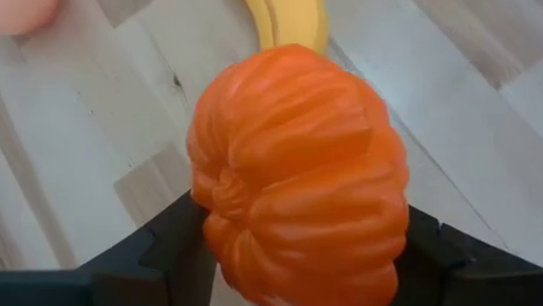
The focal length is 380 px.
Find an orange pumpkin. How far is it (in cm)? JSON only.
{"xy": [299, 183], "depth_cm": 6.8}
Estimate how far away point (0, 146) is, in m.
0.206
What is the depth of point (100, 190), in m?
0.193
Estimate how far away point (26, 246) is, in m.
0.192
